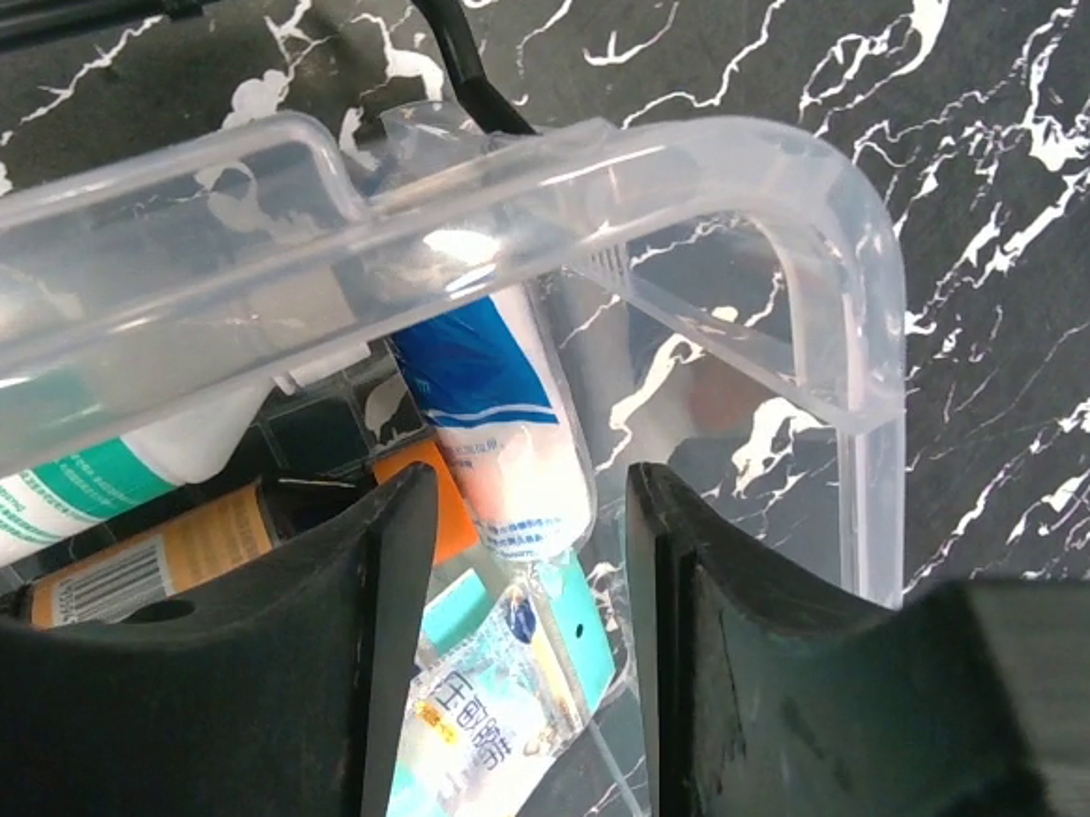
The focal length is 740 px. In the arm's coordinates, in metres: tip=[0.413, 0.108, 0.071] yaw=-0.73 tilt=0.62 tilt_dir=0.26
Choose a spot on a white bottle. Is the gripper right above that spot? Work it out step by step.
White bottle: pixel (30, 510)
Spot straight below the gripper: (495, 429)
Error right in the picture ≈ -0.087 m
Error up in the picture ≈ 0.004 m
Picture right, in the arm's axes = (cos(yaw), sin(yaw)) = (cos(-0.73), sin(-0.73)) = (0.745, -0.667)
Picture up, in the arm's axes = (-sin(yaw), cos(yaw)) = (0.667, 0.745)
Move = error right · picture right + error up · picture up = -0.087 · (0.745, -0.667) + 0.004 · (0.667, 0.745) = (-0.062, 0.061) m
New position = tip + move = (0.413, 0.108) + (-0.062, 0.061) = (0.351, 0.169) m
Distance to move = √((-0.062)² + 0.061²) = 0.087 m
Lined up (within 0.02 m)? 0.087 ≥ 0.02, so no
